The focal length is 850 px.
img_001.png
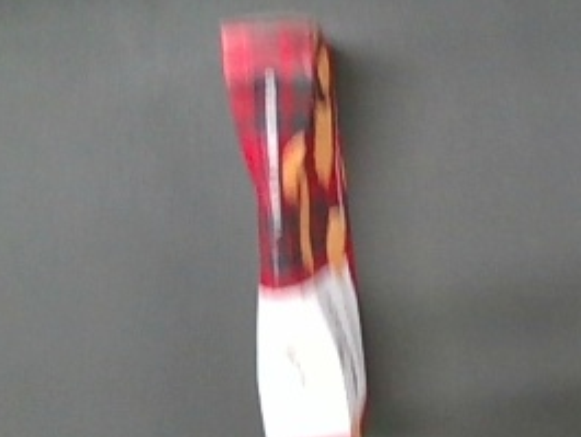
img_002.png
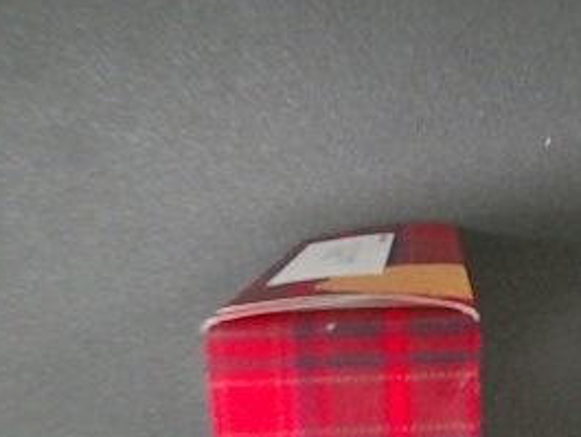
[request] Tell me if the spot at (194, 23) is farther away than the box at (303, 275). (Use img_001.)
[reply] yes
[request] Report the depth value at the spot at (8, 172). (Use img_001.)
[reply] 50.8 centimeters
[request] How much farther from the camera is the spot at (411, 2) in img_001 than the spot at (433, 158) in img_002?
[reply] 25.4 centimeters
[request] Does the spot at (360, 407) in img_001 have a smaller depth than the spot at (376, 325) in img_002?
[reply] no
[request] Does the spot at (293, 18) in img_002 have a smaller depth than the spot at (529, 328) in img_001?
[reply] yes
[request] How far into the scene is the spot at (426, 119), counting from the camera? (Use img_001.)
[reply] 48.1 centimeters
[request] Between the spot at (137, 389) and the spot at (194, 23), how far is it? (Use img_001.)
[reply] 21.2 centimeters
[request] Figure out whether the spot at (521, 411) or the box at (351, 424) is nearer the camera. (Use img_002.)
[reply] the box at (351, 424)
